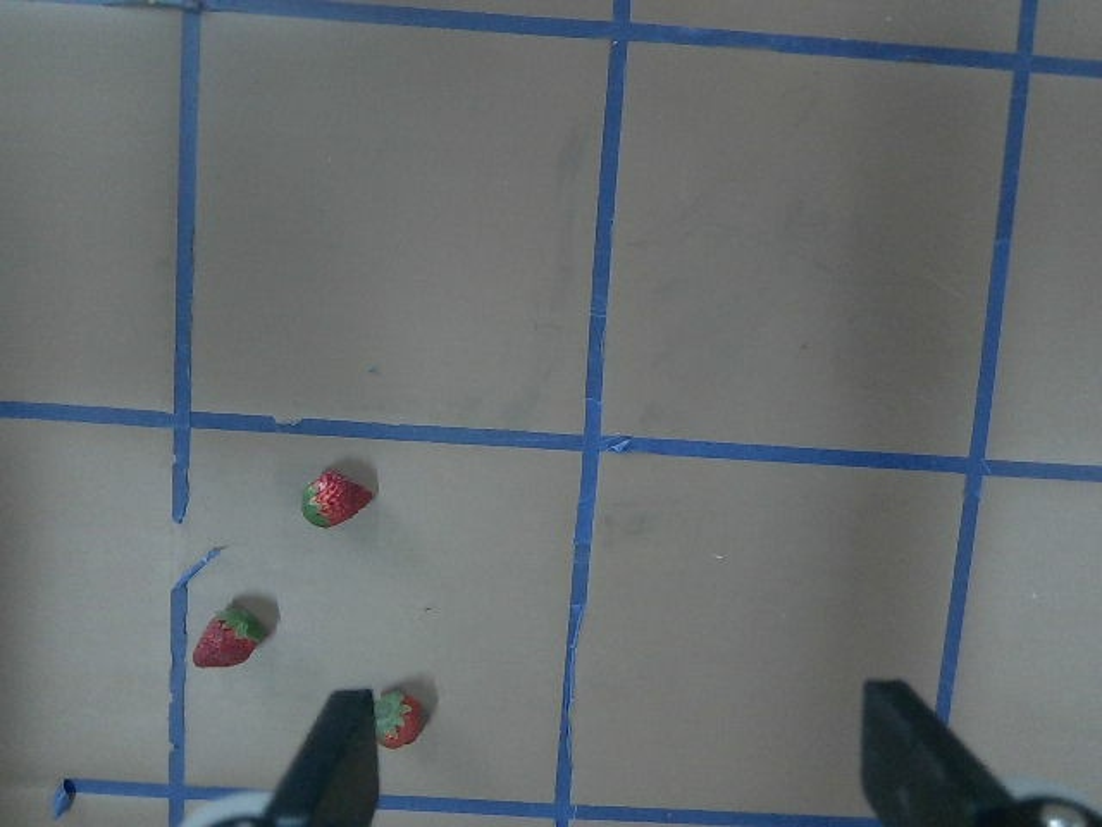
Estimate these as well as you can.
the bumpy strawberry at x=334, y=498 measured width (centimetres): 3.2
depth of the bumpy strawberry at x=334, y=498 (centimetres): 45.5
